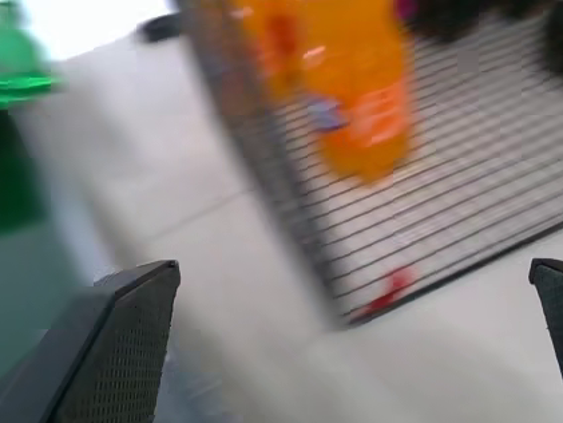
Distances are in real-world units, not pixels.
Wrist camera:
spatial distance the point at (345, 50) to the point at (546, 126) ... 0.145 m
line length the point at (115, 210) to the point at (482, 123) ... 0.251 m
the point at (334, 344) observed depth ... 0.239 m
dist the point at (213, 292) to the point at (499, 259) ... 0.148 m
